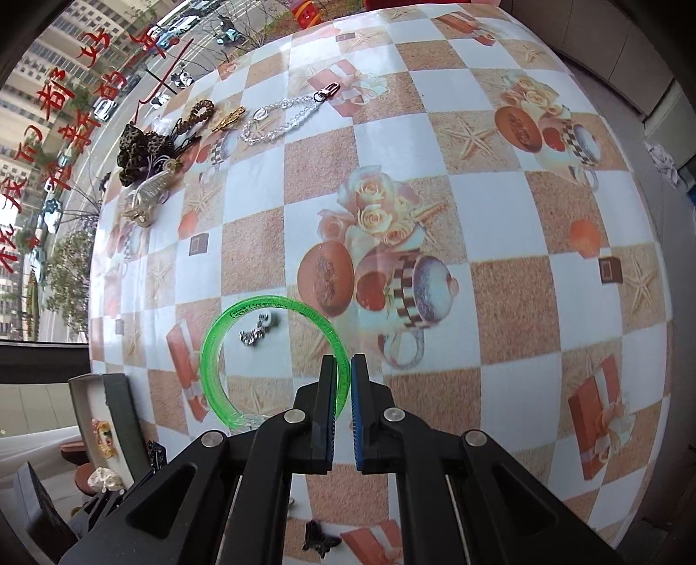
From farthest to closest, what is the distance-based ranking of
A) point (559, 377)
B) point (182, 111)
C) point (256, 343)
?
point (182, 111) > point (256, 343) > point (559, 377)

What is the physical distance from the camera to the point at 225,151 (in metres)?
0.233

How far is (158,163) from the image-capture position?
25.6cm

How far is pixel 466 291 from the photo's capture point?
0.157 meters

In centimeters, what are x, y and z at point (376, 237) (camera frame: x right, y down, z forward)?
(2.4, -4.0, 17.8)

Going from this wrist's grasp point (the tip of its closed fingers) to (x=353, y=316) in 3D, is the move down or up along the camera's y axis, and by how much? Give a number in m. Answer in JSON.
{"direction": "up", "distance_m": 0.024}

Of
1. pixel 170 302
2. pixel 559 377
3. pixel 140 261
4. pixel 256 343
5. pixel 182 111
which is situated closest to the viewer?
pixel 559 377

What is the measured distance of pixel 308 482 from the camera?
17.1 cm

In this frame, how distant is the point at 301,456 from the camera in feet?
0.200

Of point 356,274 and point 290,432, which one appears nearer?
point 290,432

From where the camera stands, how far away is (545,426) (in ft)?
0.419

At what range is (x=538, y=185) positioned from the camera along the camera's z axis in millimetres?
145

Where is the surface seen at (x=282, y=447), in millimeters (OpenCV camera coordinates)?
(-15, 39, 60)

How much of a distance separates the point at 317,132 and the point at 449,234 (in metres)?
0.144

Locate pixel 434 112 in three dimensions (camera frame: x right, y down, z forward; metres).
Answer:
(0.078, -0.153, 0.174)

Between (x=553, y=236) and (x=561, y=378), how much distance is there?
9.8 centimetres

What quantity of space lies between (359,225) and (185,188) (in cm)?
21.0

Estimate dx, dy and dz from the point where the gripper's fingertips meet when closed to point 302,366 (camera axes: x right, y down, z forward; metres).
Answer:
(-0.029, 0.013, 0.053)

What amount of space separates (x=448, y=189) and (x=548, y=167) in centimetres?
9.2

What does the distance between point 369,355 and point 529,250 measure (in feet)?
0.430

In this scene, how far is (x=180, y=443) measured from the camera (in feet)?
0.696

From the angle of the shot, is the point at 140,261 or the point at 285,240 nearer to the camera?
the point at 285,240

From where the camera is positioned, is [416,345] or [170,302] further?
[170,302]

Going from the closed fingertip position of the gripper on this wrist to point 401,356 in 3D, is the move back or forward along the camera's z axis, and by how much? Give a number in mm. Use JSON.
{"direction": "forward", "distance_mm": 35}

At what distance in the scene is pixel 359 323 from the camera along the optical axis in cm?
17.4

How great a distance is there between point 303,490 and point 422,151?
28.0 cm

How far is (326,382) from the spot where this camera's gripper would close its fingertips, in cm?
3.8
